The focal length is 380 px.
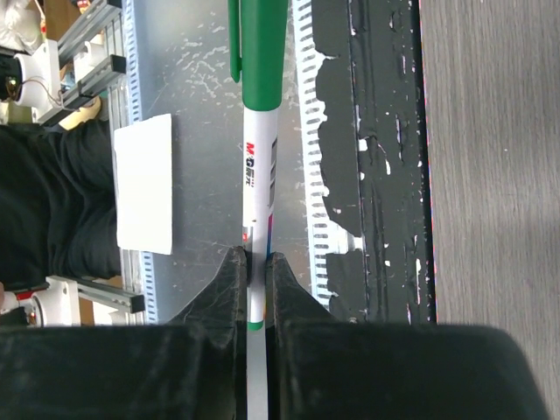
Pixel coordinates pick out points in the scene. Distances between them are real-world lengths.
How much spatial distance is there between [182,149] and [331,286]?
30.8 centimetres

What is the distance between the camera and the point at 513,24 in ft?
0.920

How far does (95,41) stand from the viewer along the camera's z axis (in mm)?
718

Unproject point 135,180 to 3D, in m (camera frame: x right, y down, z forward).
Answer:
(-0.247, -0.050, 0.638)

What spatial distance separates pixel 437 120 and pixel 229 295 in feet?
0.926

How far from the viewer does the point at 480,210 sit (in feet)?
0.990

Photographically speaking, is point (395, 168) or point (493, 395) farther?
point (395, 168)

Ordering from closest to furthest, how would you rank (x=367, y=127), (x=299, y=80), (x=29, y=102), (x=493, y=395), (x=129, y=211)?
(x=493, y=395)
(x=367, y=127)
(x=299, y=80)
(x=129, y=211)
(x=29, y=102)

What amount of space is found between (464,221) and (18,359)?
32.7 cm

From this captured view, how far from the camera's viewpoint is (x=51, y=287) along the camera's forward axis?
855mm

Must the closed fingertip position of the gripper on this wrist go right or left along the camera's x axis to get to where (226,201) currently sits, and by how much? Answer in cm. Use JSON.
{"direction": "left", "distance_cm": 6.3}

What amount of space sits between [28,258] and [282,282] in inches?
38.28

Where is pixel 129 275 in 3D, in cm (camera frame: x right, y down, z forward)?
(-28.4, 12.2, 69.9)

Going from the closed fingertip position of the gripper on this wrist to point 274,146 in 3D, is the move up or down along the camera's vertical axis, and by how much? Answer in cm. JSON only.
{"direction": "up", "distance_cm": 3.8}

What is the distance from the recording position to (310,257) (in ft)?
1.359

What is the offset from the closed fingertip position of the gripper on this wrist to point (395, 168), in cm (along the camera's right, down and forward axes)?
(11.2, -5.7, 19.7)

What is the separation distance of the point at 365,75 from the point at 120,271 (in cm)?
68.9

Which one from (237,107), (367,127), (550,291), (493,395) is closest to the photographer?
(493,395)

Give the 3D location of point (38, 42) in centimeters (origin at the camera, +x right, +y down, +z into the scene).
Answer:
(-161.2, -112.2, 246.8)

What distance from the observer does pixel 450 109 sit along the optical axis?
31.3 cm

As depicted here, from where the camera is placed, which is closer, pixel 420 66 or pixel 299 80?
pixel 420 66

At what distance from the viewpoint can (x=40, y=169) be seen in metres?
0.869

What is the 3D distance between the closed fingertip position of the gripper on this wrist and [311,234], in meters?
0.265

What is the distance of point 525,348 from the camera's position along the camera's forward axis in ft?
0.940

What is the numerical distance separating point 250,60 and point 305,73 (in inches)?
12.87

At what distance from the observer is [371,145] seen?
0.361 meters
